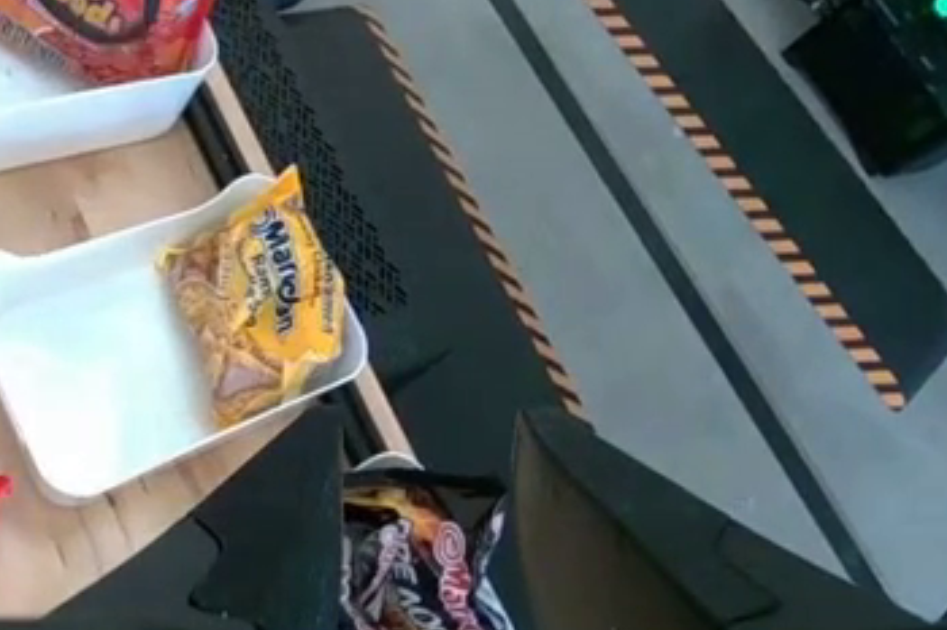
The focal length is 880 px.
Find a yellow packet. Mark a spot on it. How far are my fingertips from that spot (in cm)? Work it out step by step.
Where the fingertips would meet: pixel (437, 445), depth: about 10.9 cm
Yellow packet: pixel (258, 282), depth: about 49.4 cm
Ahead = object depth - fingertip depth = 49.4 - 10.9 = 38.5 cm
Right of the fingertips: about -6.4 cm
Down from the fingertips: about -2.6 cm
Straight-line distance = sqrt(ahead^2 + right^2 + down^2) = sqrt(38.5^2 + (-6.4)^2 + (-2.6)^2) = 39.1 cm
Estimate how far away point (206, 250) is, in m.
0.527
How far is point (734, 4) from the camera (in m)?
2.446
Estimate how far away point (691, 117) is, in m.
2.172
